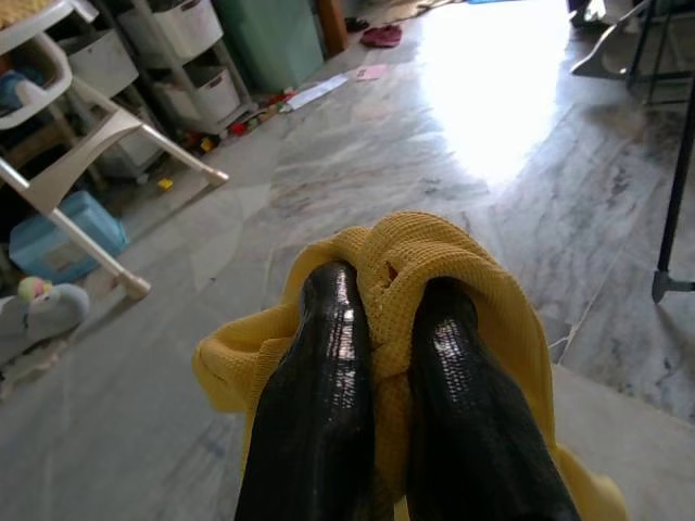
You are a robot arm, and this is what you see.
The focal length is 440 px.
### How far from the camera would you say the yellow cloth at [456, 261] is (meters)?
0.073 meters

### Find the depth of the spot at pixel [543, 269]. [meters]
0.972 meters

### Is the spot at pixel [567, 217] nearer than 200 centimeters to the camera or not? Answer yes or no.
yes

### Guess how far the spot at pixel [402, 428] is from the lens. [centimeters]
6.3 centimeters

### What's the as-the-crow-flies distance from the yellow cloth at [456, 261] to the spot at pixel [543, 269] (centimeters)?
98.9 centimeters

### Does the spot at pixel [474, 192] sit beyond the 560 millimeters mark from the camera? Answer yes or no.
yes

